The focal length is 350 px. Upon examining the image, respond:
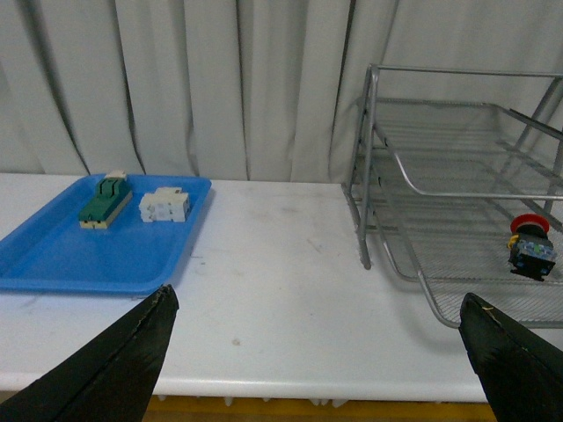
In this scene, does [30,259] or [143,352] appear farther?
[30,259]

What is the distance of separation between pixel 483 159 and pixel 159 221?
0.64 metres

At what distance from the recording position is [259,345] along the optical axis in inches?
15.57

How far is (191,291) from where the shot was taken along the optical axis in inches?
18.55

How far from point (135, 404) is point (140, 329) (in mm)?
18

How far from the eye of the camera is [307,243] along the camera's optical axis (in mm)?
573

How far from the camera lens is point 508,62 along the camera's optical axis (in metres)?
0.61

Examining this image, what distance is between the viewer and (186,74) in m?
0.63

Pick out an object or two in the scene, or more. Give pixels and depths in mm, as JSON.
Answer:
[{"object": "blue tray", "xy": [53, 265], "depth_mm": 517}, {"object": "table", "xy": [281, 255], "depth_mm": 546}]

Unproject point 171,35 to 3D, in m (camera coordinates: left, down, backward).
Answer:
(0.185, -0.306, -0.590)

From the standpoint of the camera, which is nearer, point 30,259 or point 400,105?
point 30,259

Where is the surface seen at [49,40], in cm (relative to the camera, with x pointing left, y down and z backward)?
(41.0, -31.1, -61.6)

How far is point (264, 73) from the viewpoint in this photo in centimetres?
62.1

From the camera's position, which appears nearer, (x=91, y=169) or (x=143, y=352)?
(x=143, y=352)

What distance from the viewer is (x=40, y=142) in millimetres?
705

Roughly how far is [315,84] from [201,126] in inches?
9.03

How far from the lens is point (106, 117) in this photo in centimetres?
67.9

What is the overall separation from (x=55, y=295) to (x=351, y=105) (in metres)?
0.56
